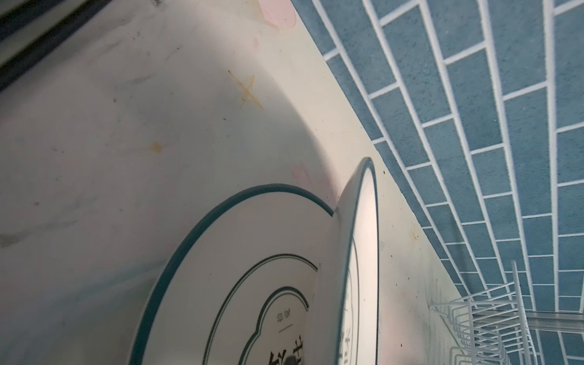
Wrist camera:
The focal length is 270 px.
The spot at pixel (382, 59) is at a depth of 29.2 cm.
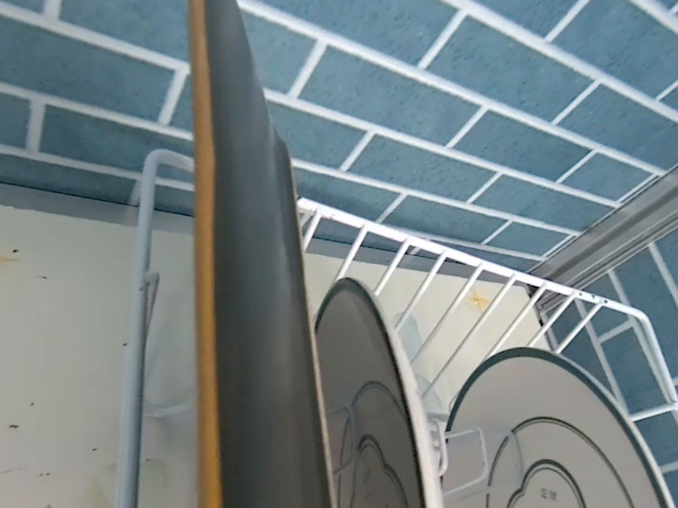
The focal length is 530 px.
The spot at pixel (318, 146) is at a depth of 36.3 cm.
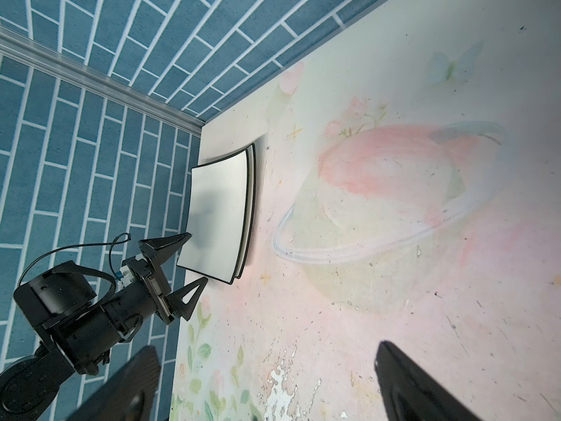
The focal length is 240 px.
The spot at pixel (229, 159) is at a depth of 45.6 cm.
